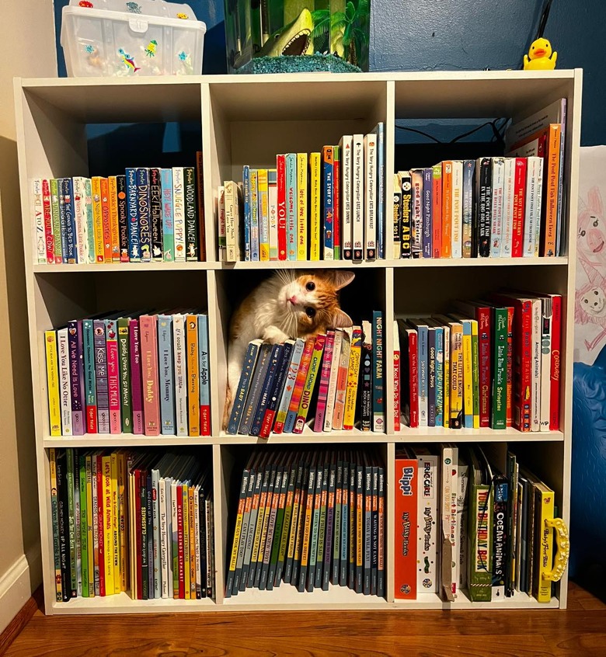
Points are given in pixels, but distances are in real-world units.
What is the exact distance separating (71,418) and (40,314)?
248 mm

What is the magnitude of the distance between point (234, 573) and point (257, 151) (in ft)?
3.67

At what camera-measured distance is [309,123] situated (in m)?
1.57

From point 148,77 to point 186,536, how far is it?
104 cm

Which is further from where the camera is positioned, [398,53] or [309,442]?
[398,53]

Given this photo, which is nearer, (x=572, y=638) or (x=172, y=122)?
(x=572, y=638)

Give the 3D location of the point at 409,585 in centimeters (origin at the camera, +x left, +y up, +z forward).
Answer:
(-26, -61, 133)

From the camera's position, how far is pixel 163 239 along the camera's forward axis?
127 centimetres

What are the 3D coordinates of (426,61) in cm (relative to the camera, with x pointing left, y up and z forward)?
(-35, 76, 158)

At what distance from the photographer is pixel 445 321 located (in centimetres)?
136

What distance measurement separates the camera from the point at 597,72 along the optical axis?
156 centimetres

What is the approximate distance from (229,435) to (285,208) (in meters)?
0.54

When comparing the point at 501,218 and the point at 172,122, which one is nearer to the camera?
the point at 501,218

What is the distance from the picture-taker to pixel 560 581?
1309 mm

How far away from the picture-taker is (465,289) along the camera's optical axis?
5.30 feet

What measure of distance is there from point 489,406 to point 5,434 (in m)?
1.15

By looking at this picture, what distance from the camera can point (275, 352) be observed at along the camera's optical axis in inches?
50.8

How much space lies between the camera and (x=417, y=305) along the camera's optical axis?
1.62 meters

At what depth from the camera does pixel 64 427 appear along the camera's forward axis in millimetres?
1297

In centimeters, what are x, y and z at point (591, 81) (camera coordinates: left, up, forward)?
(-81, 69, 156)

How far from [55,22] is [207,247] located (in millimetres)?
908
